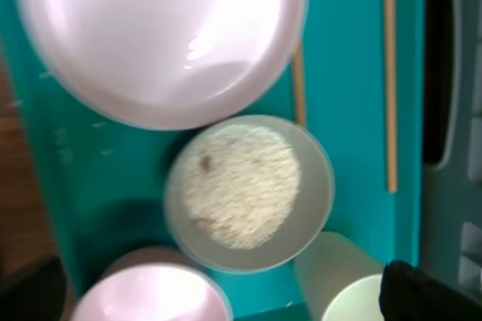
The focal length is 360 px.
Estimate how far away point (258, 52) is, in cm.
27.1
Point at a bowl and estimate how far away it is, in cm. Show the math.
Location: (229, 260)
Endpoints: (165, 194), (332, 194)
Apparent span = 332 - 165 = 167 px
Actual span ≈ 12.7 cm
Distance from the camera = focal length * actual span / apparent span = 360 * 12.7 / 167 = 27.4 cm
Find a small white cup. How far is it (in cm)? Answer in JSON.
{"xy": [338, 271], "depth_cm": 26.2}
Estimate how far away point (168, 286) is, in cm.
31.2
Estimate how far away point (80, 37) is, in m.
0.25
